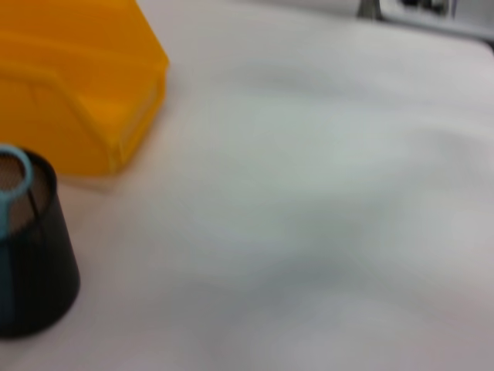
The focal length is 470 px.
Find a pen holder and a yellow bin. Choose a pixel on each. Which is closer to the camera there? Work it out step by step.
Pen holder: at (35, 270), depth ≈ 28.5 cm
Yellow bin: at (86, 86), depth ≈ 48.8 cm
Depths: 28.5 < 48.8
Closer: pen holder
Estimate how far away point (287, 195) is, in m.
0.418
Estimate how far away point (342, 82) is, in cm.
55.4
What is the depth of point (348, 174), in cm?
44.5
